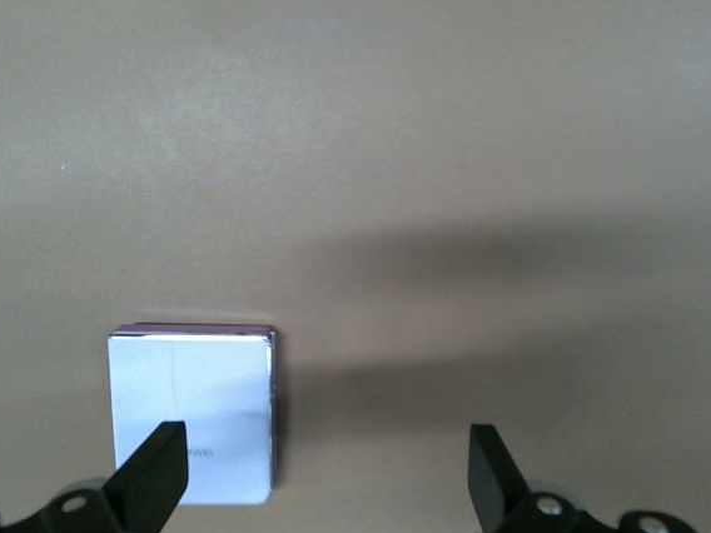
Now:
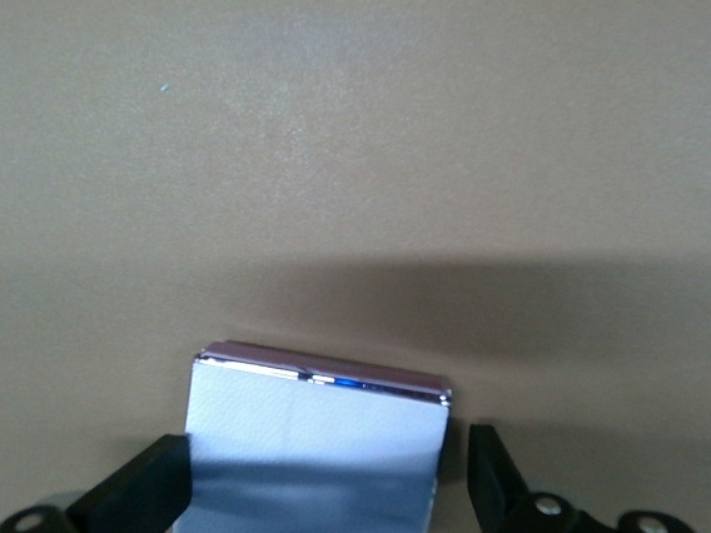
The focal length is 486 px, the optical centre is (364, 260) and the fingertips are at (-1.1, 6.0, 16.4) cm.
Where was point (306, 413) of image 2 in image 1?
[182, 358]
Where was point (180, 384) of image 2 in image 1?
[102, 356]
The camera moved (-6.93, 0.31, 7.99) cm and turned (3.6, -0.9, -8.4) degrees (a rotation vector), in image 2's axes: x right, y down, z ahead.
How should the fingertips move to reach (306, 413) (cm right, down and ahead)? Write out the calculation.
Match in image 1: (182, 358)
Lens distortion: small
With the camera's turn undone = (182, 358) rotated by (-3.6, 0.9, 8.4) degrees = (174, 362)
Parallax in x = 174 − 306 = -132 px
Pixels from centre = 174 − 364 = -190 px
Depth = (focal length × move right − pixels from centre × move ahead) / parallax = (486 × (-6.93) − (-190) × 7.99) / (-132) = (-3367.98 − (-1518.1)) / (-132) = -1849.88 / (-132) = 14.0 cm
Right of the camera = (x − centre x) × depth / focal length = (306 − 364) × 14.0 / 486 = -1.7 cm
Down from the camera = (y − centre y) × depth / focal length = (413 − 260) × 14.0 / 486 = 4.4 cm
Offset = (right, down, depth) − fingertips = (-1.7, 4.4, 14.0) − (-1.1, 6.0, 16.4) = (-0.6, -1.6, -2.4) cm
Between the fingers? no
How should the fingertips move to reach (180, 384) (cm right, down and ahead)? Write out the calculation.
Match in image 1: (102, 356)
Lens distortion: small
With the camera's turn undone = (102, 356) rotated by (-3.6, 0.9, 8.4) degrees = (95, 348)
Parallax in x = 95 − 180 = -85 px
Pixels from centre = 95 − 364 = -269 px
Depth = (focal length × move right − pixels from centre × move ahead) / parallax = (486 × (-6.93) − (-269) × 7.99) / (-85) = (-3367.98 − (-2149.31)) / (-85) = -1218.67 / (-85) = 14.3 cm
Right of the camera = (x − centre x) × depth / focal length = (180 − 364) × 14.3 / 486 = -5.4 cm
Down from the camera = (y − centre y) × depth / focal length = (384 − 260) × 14.3 / 486 = 3.6 cm
Offset = (right, down, depth) − fingertips = (-5.4, 3.6, 14.3) − (-1.1, 6.0, 16.4) = (-4.3, -2.4, -2.1) cm
Between the fingers? no
